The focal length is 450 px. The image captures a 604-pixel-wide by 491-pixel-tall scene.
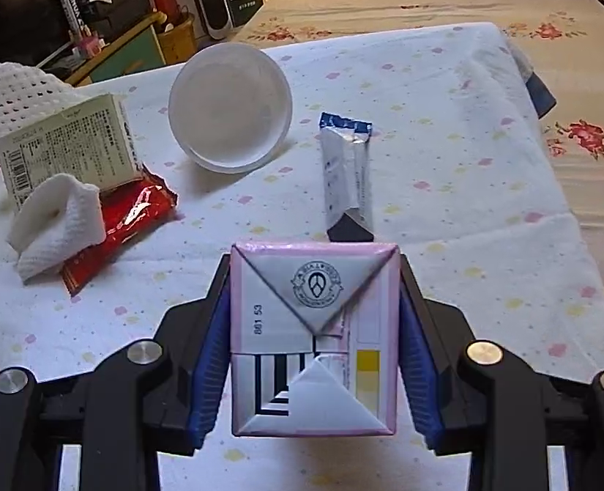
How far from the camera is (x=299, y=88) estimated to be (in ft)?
1.224

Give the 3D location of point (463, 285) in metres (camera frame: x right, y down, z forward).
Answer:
(0.084, 0.023, 0.225)

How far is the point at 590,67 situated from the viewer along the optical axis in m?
1.191

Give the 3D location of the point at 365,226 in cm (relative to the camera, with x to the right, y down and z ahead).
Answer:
(3.5, -1.0, 25.0)

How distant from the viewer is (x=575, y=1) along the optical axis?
1564mm

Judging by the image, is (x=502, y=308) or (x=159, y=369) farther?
(x=502, y=308)

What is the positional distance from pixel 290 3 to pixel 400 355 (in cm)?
243.6

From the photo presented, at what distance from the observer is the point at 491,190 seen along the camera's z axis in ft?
0.862

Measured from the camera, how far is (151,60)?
1979 millimetres

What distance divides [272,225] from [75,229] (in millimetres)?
127

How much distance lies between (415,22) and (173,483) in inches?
73.93

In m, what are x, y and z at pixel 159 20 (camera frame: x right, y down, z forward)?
(-0.746, -1.120, 2.012)

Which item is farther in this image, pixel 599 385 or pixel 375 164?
pixel 375 164

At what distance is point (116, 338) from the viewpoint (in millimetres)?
246

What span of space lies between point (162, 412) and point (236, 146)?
26.3 centimetres

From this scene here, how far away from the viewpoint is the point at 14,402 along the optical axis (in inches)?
2.62

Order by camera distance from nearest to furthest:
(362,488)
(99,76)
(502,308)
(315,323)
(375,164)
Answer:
(315,323) < (362,488) < (502,308) < (375,164) < (99,76)

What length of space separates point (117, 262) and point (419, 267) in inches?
7.59

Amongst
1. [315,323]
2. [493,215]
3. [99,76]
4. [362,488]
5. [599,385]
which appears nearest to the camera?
[599,385]

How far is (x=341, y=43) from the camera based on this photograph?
39.3 centimetres

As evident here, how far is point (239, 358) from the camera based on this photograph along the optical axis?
101 mm

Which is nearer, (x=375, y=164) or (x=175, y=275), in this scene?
(x=175, y=275)

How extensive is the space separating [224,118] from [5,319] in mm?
218
